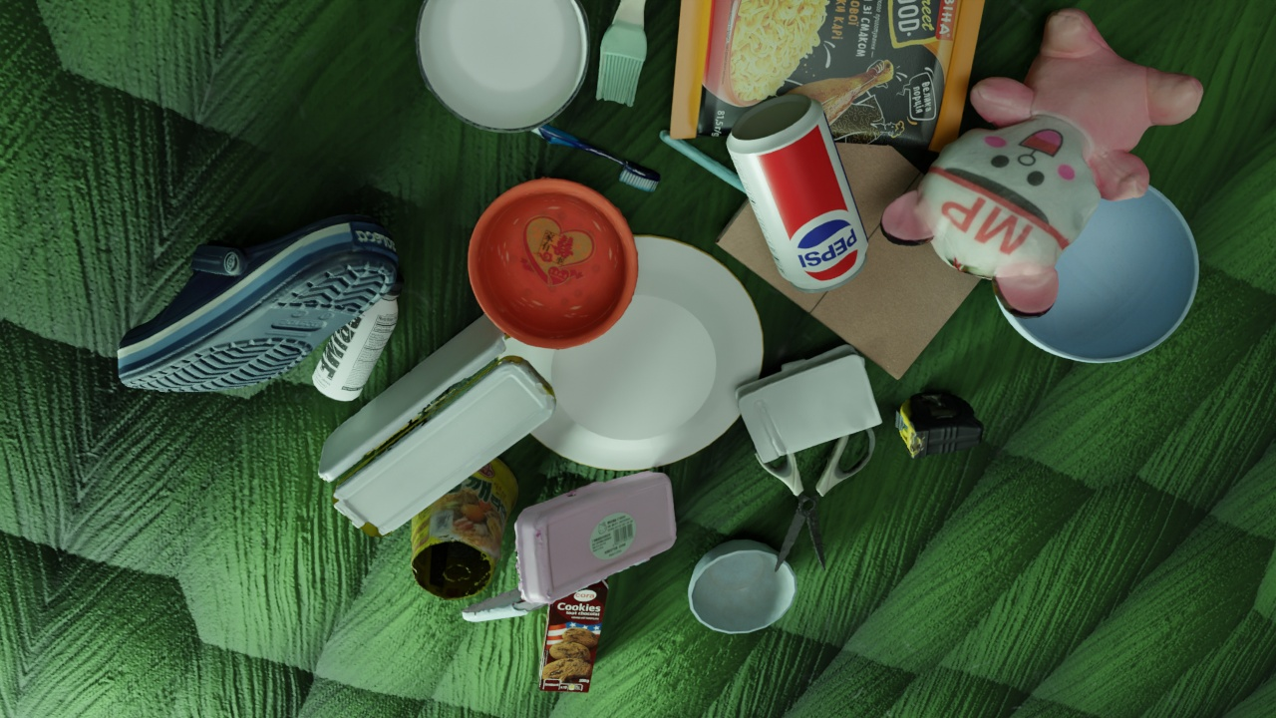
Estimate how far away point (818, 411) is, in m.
0.787
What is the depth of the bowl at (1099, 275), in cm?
73.5
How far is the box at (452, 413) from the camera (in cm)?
76.1
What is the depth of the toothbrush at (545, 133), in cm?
68.8
